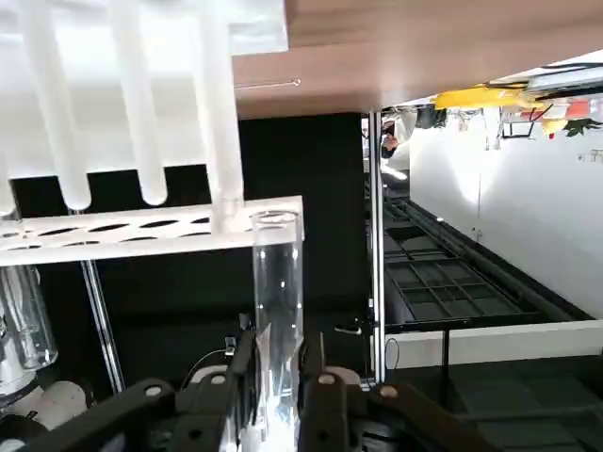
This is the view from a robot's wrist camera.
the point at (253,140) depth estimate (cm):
136.5
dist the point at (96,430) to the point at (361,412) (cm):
6.7
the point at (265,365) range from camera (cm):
14.2
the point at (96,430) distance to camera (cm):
8.7
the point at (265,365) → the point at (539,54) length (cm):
36.4
